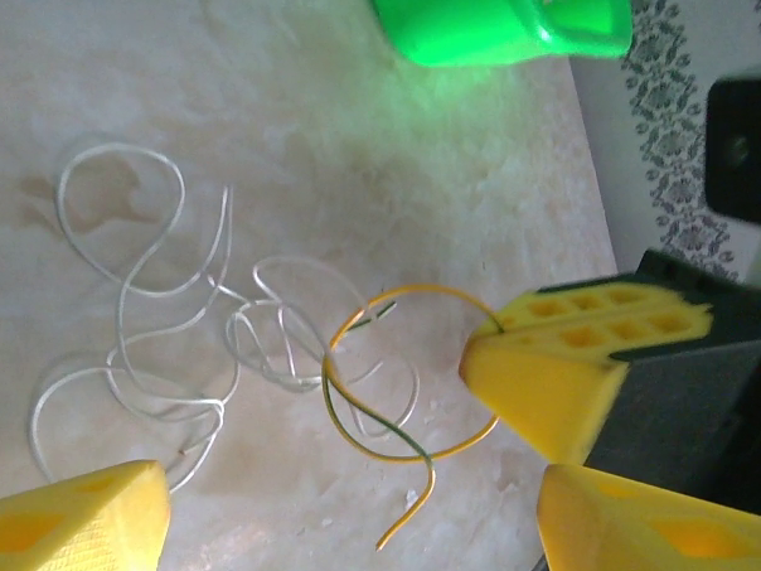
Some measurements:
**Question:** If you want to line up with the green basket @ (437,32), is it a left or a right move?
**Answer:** right

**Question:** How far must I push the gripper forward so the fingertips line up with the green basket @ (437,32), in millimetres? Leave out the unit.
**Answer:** 266

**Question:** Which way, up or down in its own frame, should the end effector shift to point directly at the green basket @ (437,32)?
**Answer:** up

